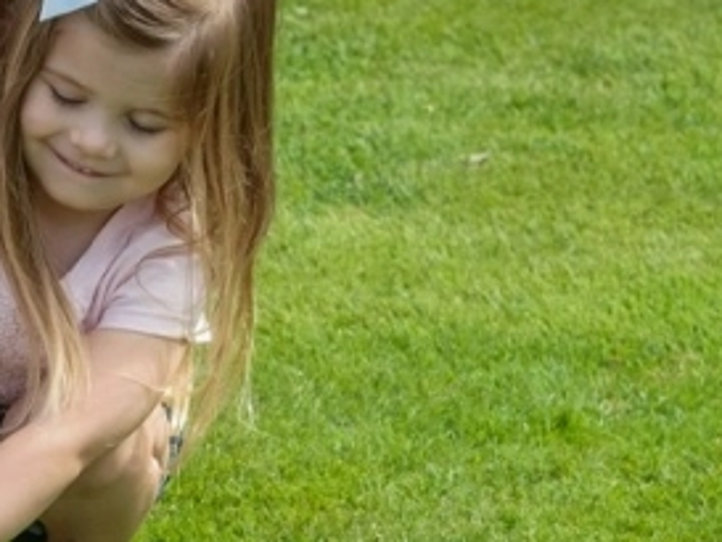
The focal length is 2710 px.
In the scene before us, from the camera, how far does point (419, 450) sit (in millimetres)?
3515

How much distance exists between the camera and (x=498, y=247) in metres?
4.24

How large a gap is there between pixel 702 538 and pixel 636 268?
0.95 metres

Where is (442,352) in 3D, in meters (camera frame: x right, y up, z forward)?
(0.12, -0.12, 3.84)

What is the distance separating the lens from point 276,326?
12.8 feet

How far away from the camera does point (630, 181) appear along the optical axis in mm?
4550

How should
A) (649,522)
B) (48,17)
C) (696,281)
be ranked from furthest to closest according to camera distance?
(696,281) → (649,522) → (48,17)

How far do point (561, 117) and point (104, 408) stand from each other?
233cm

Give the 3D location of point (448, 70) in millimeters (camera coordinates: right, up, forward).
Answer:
(162, 374, 5061)

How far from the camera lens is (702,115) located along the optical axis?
4865 mm

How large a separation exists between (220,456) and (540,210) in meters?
1.09

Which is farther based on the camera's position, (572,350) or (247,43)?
(572,350)

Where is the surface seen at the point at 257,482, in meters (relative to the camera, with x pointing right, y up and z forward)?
(-0.13, -0.27, 3.41)

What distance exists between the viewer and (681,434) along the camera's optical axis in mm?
3579

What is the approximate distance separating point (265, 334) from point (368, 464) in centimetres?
47

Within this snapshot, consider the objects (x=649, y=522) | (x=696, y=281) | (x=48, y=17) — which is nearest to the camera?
(x=48, y=17)

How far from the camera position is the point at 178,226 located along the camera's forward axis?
2.71 metres

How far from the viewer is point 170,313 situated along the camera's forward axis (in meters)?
2.68

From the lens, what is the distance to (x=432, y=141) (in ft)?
15.4

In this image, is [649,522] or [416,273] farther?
[416,273]

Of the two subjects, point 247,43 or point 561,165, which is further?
point 561,165

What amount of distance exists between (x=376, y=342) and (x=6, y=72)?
4.47ft

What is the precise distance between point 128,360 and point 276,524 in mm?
687
